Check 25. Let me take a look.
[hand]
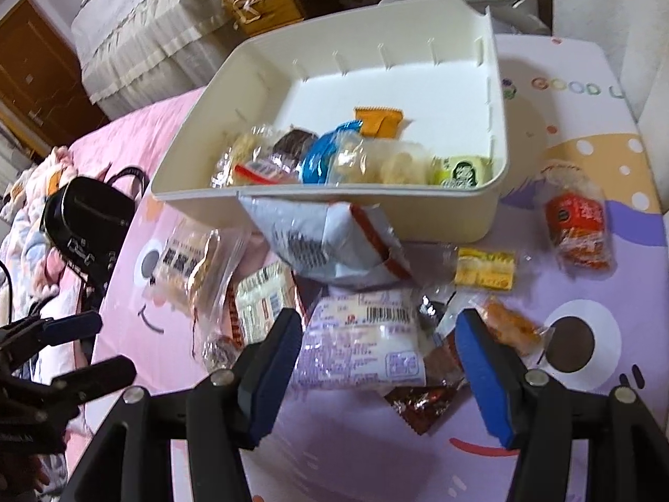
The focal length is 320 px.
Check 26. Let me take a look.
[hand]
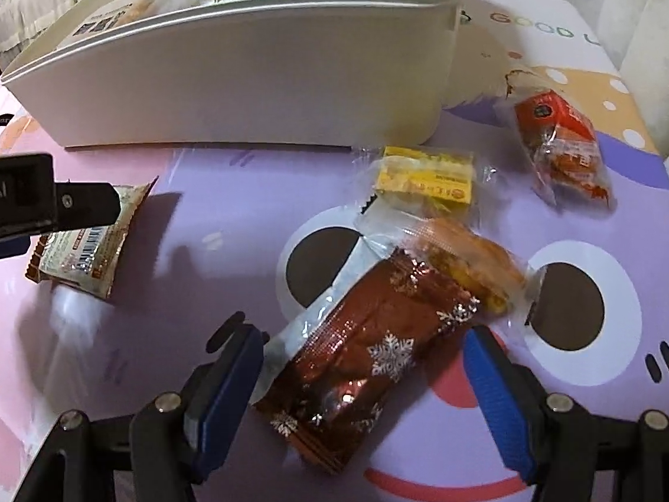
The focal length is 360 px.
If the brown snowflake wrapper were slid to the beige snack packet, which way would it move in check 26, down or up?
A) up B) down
A
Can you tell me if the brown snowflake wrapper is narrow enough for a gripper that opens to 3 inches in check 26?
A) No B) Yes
B
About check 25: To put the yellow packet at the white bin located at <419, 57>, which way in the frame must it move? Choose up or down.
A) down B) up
B
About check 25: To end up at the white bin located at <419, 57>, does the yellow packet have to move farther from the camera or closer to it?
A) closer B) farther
B
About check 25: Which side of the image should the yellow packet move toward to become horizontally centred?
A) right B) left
B
